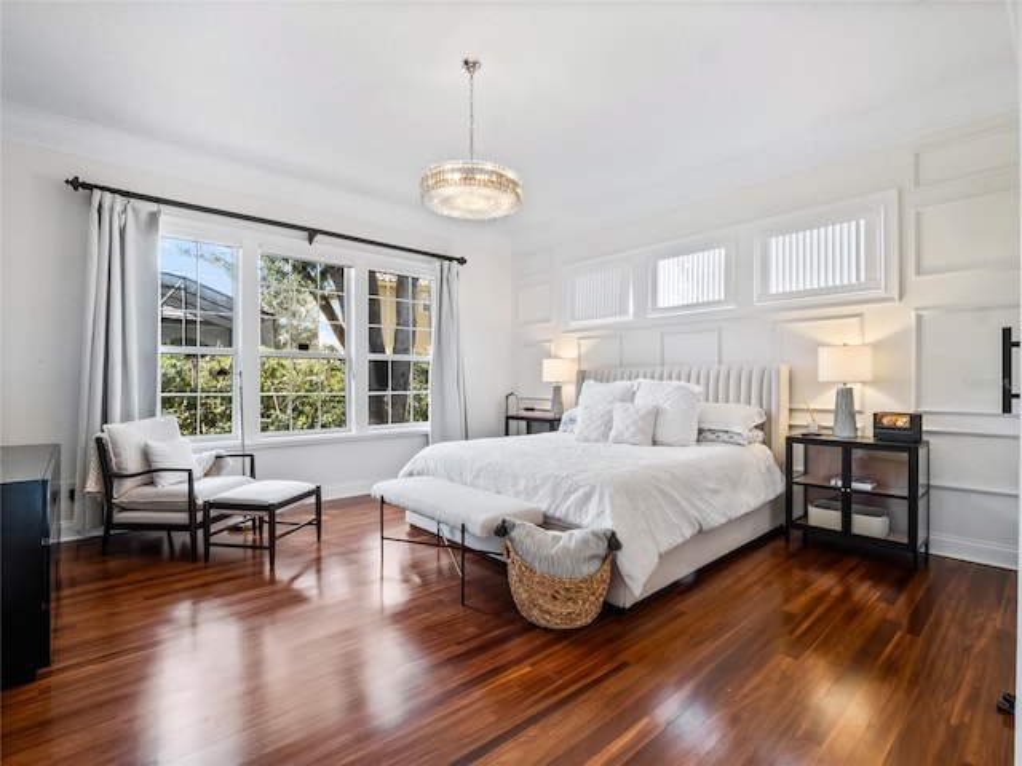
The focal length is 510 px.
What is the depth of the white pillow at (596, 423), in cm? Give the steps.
Edges: (575, 423), (612, 423)
Real size ~ 29.4 cm
Size in pixels = 612 - 575 = 37 px
Depth = focal length * real size / size in pixels = 510 * 29.4 / 37 = 405.2 cm
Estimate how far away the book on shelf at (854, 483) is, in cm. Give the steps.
Edges: (829, 481), (877, 486)
Real size ~ 31.5 cm
Size in pixels = sqrt((877 - 829)**2 + (486 - 481)**2) = 48 px
Depth = focal length * real size / size in pixels = 510 * 31.5 / 48 = 334.7 cm
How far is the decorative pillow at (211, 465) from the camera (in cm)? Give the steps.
Edges: (196, 463), (223, 463)
Real size ~ 20.3 cm
Size in pixels = 223 - 196 = 27 px
Depth = focal length * real size / size in pixels = 510 * 20.3 / 27 = 383.4 cm
